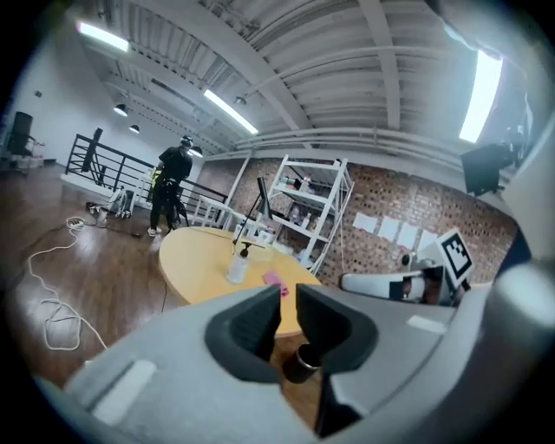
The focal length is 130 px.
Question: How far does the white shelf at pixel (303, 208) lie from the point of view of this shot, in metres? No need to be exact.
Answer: 2.24 metres

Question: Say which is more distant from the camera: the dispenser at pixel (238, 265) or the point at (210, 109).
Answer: the point at (210, 109)

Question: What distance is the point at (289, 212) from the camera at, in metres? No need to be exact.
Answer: 2.42 metres

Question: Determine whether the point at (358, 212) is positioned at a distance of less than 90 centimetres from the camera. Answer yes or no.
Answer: no

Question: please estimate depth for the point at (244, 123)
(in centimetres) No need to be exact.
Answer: 205 centimetres

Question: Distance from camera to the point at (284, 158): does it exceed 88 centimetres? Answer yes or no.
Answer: yes

